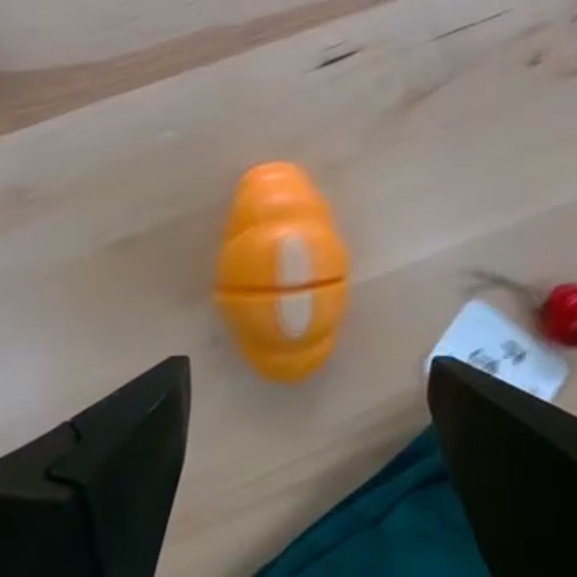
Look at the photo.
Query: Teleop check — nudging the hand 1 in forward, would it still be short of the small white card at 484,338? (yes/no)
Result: yes
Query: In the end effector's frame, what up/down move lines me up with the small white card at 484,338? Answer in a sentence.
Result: The up/down move of the end effector in its own frame that lines it up with the small white card at 484,338 is 1.1 in down.
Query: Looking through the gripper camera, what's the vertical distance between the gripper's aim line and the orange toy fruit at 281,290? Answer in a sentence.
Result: In the wrist camera image, the vertical offset of the orange toy fruit at 281,290 from the gripper's pointing line is 0.1 in up.
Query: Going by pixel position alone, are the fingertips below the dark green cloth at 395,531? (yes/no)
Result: No.
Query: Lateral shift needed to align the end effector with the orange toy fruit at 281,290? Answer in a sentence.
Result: Compared with the fingertips, the orange toy fruit at 281,290 sits off to the side by 0.3 in to the left.
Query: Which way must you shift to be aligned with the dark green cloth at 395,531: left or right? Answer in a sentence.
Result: Measured against the claw, the dark green cloth at 395,531 lies right.
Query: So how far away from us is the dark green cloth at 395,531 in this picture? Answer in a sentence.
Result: The depth of the dark green cloth at 395,531 is 7.5 in.
